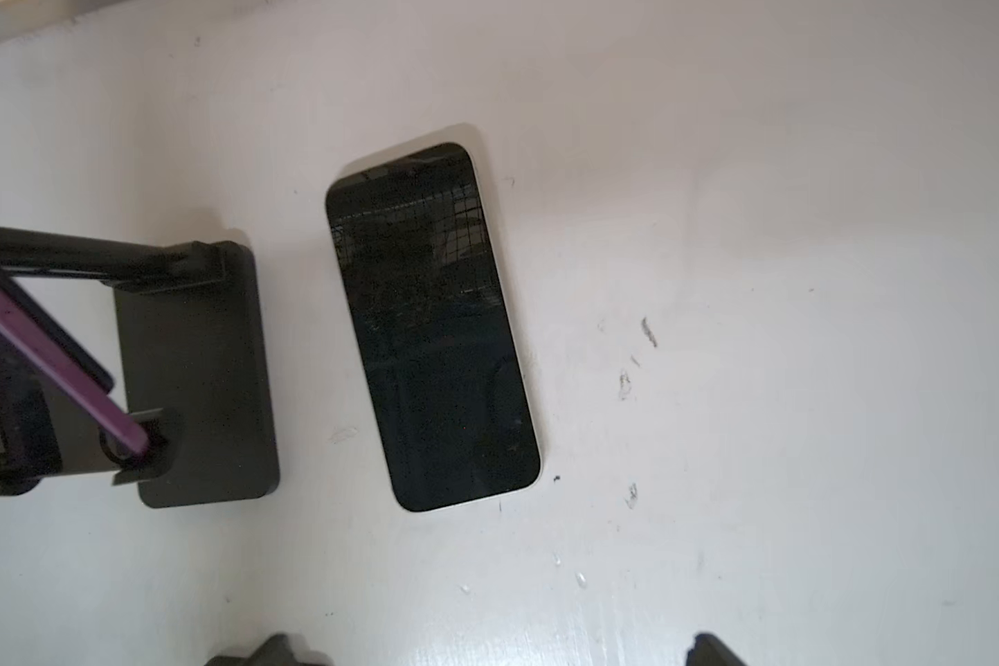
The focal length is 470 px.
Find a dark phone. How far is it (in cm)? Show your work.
Position in the image: (404, 212)
Opposite edges: (358, 345), (505, 310)
Size in pixels = sqrt((505 - 358)^2 + (345 - 310)^2) = 151 px
Real size ≈ 6.9 cm
Distance = focal length * real size / size in pixels = 470 * 6.9 / 151 = 21.5 cm
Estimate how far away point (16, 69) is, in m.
0.240
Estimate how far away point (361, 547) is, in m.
0.224
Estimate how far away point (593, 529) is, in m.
0.210
